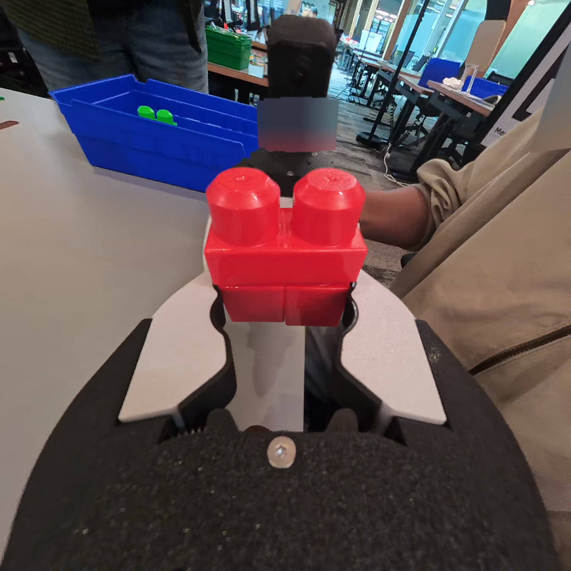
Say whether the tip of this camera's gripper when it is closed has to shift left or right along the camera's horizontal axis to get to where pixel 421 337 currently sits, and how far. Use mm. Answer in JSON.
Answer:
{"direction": "right", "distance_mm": 47}

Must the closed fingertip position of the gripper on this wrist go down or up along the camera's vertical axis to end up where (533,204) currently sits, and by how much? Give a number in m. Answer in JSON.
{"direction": "up", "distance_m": 0.073}

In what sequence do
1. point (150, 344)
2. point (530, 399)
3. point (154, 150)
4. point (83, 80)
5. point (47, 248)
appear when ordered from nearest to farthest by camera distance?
point (150, 344) → point (530, 399) → point (47, 248) → point (154, 150) → point (83, 80)

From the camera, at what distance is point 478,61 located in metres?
1.764

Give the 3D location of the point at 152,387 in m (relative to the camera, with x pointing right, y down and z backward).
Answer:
(-0.036, 0.028, -0.066)

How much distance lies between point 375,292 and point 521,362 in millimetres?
231

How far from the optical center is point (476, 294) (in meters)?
0.266

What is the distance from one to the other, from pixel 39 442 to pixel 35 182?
38.7cm

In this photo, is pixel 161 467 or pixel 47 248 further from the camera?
pixel 47 248

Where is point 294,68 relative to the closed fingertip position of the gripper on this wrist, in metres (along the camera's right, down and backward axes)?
(0.007, -0.137, -0.019)

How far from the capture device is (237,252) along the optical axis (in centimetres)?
9.2

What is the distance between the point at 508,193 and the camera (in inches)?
10.72

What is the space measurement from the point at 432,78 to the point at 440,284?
128.79 inches

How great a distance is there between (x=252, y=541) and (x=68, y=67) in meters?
1.073

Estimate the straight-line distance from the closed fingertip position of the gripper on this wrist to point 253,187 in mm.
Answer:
67

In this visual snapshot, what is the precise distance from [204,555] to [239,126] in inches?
24.58

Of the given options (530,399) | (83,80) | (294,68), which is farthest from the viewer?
(83,80)

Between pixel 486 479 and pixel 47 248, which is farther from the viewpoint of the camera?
pixel 47 248

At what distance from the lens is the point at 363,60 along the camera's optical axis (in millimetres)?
4104

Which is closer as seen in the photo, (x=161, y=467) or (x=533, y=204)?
(x=161, y=467)

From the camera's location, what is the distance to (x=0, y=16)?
173.0 centimetres

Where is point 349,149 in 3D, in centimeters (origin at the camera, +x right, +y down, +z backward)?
(81.9, -174.7, -307.7)

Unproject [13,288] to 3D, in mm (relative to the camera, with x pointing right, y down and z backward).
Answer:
(-280, 3, -247)

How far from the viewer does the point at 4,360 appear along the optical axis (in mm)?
203

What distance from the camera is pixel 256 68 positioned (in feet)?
4.909

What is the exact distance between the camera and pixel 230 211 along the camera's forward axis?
0.082 m

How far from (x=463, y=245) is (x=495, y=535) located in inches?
12.84
